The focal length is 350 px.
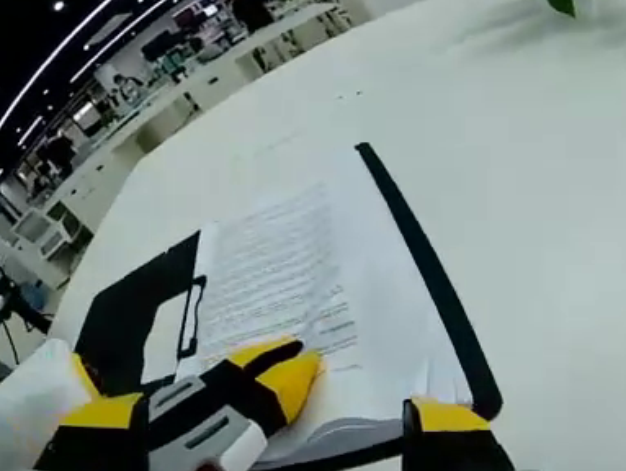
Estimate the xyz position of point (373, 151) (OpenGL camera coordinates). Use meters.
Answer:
(0.068, 0.093, -0.372)

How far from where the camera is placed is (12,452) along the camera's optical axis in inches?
2.73

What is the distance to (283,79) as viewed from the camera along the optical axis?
84.2 cm

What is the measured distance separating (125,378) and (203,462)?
236 millimetres

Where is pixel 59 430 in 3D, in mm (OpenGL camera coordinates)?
(-94, -74, -89)

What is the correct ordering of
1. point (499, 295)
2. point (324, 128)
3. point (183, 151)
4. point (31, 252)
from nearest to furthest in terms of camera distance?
point (499, 295)
point (324, 128)
point (183, 151)
point (31, 252)

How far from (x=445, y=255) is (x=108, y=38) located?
684.5 cm

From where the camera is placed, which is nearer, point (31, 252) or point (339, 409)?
point (339, 409)

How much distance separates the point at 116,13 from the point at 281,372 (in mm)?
6662

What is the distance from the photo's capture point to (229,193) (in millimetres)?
484

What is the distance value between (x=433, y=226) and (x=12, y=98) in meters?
6.27

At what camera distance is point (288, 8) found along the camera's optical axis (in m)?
4.13

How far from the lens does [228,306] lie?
29.2 cm

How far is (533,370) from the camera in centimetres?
14.8

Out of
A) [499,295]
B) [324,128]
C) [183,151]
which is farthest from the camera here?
[183,151]

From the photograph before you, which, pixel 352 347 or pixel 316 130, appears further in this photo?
pixel 316 130

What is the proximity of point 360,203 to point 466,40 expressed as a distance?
434 mm

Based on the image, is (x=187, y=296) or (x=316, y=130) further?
(x=316, y=130)

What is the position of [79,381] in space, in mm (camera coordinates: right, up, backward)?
(-96, -61, -110)

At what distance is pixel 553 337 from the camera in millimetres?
153

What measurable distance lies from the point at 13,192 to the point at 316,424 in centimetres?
643.9

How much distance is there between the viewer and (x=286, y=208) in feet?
1.17

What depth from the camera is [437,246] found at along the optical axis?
9.50 inches
